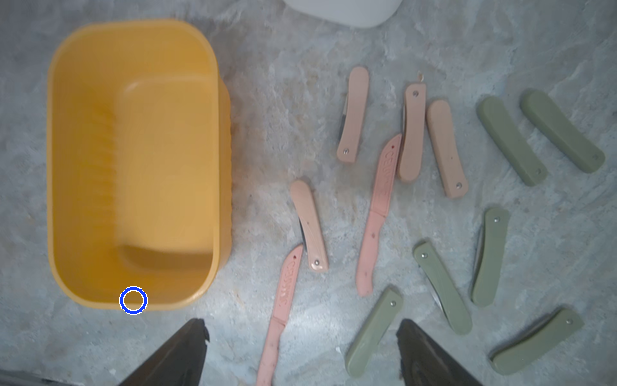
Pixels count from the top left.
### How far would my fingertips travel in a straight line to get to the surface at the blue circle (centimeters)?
20.3 cm

